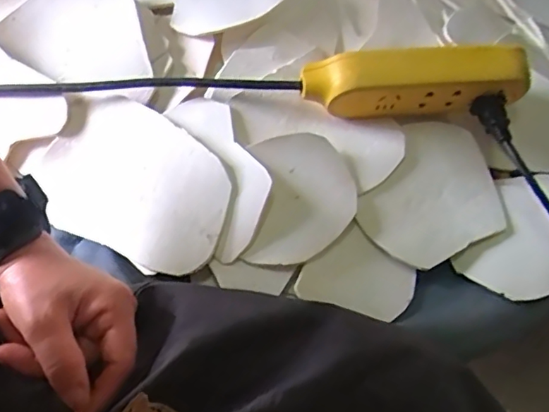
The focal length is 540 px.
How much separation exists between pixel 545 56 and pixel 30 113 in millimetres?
565

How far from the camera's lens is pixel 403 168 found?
458mm

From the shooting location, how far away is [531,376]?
60.9 cm

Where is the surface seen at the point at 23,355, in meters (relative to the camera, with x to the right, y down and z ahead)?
(-0.140, 0.083, 0.303)

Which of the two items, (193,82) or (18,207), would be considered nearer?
(18,207)

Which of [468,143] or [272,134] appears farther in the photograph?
[468,143]

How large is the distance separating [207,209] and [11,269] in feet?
0.447

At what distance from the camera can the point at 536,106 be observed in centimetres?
54.3

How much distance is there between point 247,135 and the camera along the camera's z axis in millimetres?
440

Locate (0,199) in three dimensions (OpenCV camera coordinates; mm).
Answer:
(-164, -4, 325)

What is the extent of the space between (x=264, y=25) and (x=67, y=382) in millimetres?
347

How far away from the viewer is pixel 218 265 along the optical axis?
0.396 meters

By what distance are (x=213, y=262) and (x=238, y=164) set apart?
2.97 inches

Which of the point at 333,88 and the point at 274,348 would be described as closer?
the point at 274,348

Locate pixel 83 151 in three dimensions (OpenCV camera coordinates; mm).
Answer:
(-152, -44, 435)

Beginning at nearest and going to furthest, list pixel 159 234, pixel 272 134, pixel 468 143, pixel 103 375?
pixel 103 375
pixel 159 234
pixel 272 134
pixel 468 143

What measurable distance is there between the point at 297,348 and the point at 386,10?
385mm

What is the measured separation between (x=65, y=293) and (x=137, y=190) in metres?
0.121

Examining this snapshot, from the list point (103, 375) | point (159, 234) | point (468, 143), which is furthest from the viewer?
point (468, 143)

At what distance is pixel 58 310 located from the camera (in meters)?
0.300

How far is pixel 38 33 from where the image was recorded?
461 mm

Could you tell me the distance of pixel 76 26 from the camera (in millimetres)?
467

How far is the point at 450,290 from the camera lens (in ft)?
1.404
